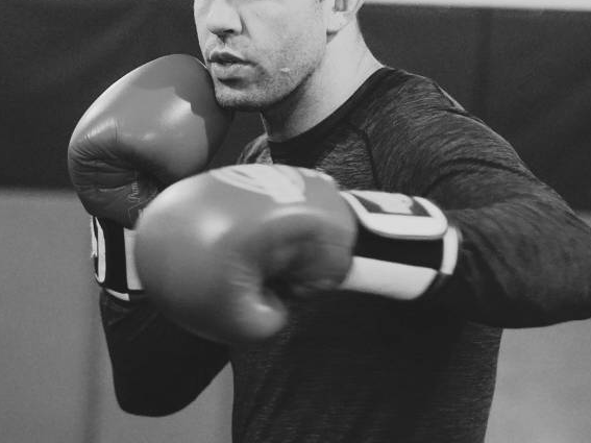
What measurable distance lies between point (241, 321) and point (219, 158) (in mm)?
3008

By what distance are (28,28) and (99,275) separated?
2.86m

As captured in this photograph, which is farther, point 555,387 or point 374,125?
point 555,387

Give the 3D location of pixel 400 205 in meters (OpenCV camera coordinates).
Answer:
(0.10, -0.01, 1.08)

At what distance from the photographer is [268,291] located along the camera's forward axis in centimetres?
110

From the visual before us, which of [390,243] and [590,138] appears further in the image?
[590,138]

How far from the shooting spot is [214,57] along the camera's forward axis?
154 cm

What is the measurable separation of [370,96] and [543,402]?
2.75 meters

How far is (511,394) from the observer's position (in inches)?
158

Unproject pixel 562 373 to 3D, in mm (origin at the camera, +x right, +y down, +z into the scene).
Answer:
(893, 510, 4019)

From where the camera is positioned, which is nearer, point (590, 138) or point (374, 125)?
point (374, 125)

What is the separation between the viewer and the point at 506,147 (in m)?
1.28

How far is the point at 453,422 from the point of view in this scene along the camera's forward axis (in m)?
1.37

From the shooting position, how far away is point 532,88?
14.1 feet

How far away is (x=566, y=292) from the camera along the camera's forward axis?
1090 millimetres

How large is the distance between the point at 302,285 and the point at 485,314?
167 millimetres

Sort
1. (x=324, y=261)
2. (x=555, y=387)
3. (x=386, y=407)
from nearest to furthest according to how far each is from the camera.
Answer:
1. (x=324, y=261)
2. (x=386, y=407)
3. (x=555, y=387)

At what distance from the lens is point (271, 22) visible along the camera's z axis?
1.49 meters

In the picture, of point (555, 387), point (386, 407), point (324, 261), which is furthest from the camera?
point (555, 387)

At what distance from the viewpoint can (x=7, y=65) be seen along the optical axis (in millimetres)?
4250

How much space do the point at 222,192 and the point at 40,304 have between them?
3.21 meters

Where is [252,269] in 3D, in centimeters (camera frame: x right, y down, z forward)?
(-4, 4, 105)

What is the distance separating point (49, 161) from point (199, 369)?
2.82m
